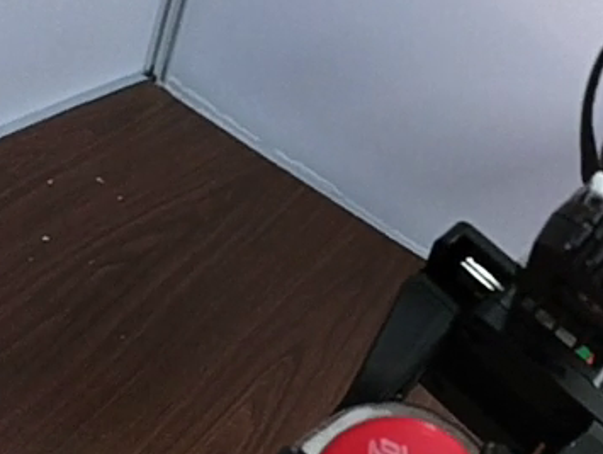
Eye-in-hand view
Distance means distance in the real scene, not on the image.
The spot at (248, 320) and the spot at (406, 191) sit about 312 mm from each other.
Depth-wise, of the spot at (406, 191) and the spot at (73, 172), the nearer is the spot at (73, 172).
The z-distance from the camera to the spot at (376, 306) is 633 mm.
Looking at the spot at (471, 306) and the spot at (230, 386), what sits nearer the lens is the spot at (471, 306).
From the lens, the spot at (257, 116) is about 831 mm away.
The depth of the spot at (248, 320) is 560 mm.
